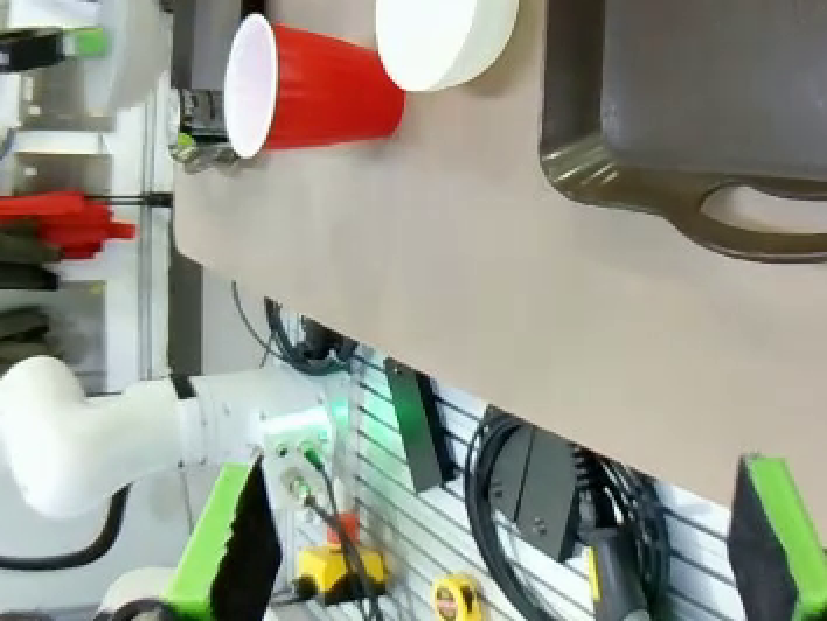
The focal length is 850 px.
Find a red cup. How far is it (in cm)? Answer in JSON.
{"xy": [302, 89], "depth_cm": 53.8}
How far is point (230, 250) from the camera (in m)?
0.931
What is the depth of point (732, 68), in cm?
35.7
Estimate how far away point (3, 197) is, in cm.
363.0
